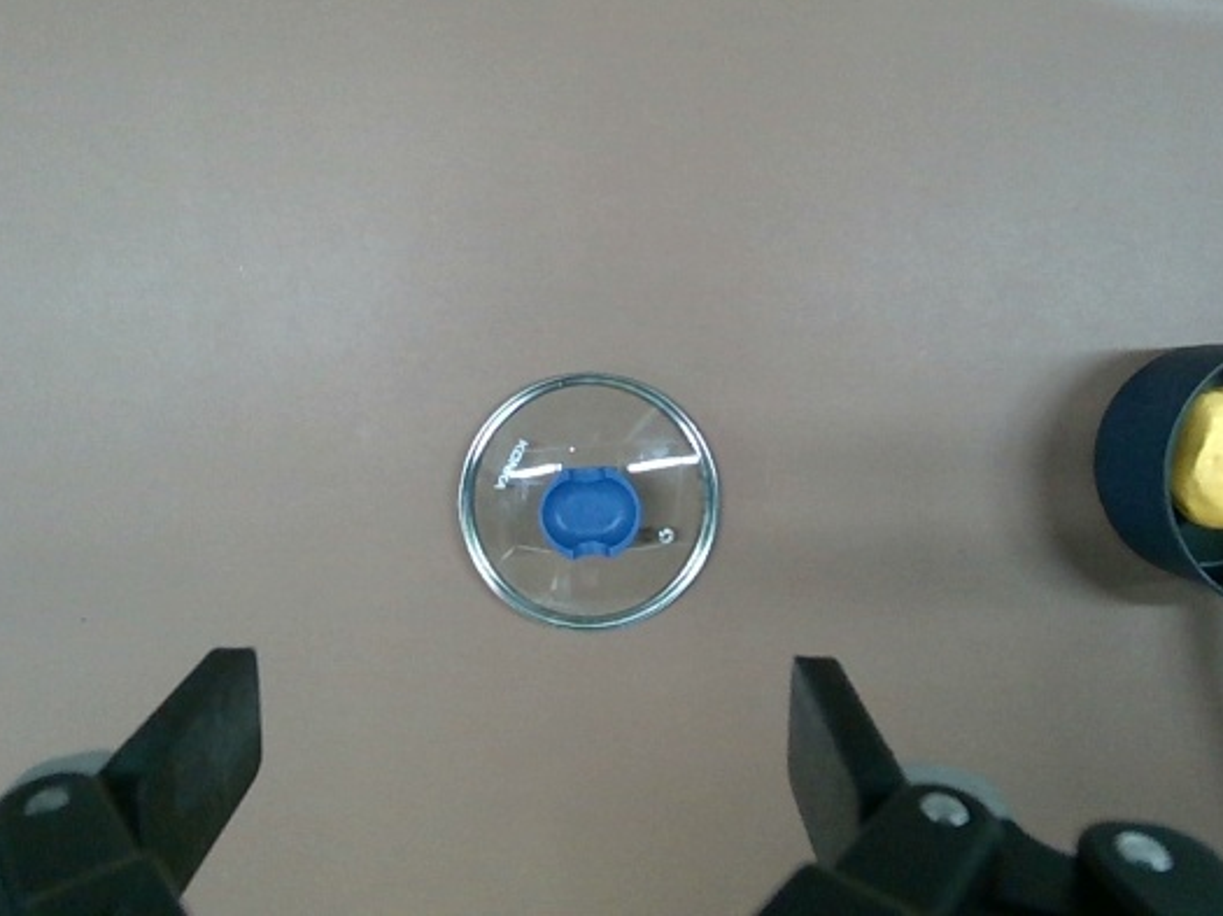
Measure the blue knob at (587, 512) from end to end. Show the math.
Physical span ≈ 6.1 cm
Endpoints: (541, 515), (641, 509)
Span in the image = √((641 − 541)² + (515 − 509)²) = 100 px
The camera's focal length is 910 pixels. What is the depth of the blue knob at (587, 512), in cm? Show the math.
Depth = focal length × physical span / span in the image = 910 × 6.1 / 100 = 55.5 cm
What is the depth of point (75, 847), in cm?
9.5
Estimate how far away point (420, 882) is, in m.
0.603
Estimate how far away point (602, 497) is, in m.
0.552
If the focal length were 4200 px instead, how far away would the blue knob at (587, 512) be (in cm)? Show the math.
Depth = focal length × physical span / span in the image = 4200 × 6.1 / 100 = 256.2 cm
